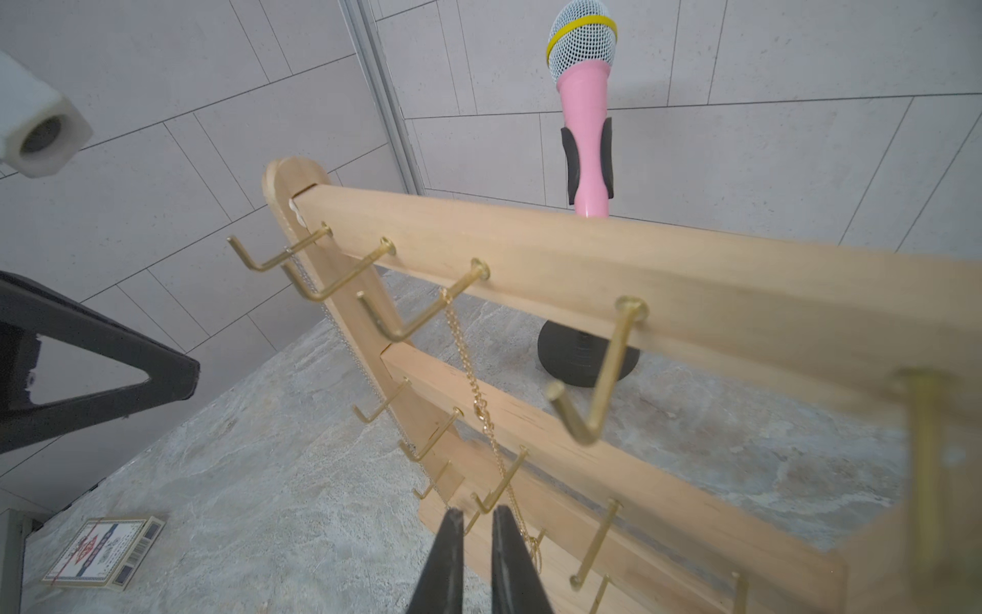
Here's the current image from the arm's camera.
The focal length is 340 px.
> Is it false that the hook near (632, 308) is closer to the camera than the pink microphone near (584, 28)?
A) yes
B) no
B
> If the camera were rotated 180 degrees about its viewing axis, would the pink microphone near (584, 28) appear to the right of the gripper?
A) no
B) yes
A
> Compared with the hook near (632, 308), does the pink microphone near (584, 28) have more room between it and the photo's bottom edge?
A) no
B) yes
B
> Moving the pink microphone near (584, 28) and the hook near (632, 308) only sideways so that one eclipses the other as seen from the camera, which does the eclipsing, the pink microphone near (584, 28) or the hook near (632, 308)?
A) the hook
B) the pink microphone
A
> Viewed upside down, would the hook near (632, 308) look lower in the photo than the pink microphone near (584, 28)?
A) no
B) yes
A
